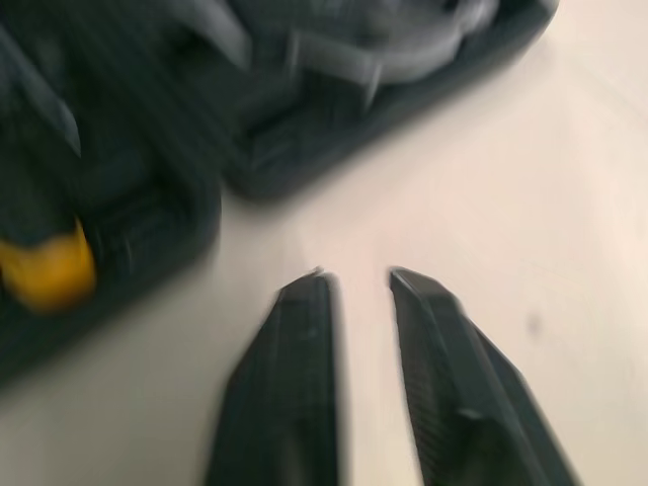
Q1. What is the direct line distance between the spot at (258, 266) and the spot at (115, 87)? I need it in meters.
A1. Approximately 0.08 m.

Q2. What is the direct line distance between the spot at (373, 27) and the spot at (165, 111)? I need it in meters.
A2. Approximately 0.10 m.

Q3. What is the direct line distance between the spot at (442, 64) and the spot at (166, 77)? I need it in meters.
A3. Approximately 0.12 m.

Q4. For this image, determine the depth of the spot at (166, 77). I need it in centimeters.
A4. Approximately 15 cm.

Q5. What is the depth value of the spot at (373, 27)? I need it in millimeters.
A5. Approximately 176 mm.

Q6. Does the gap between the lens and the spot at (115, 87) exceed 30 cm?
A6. No.

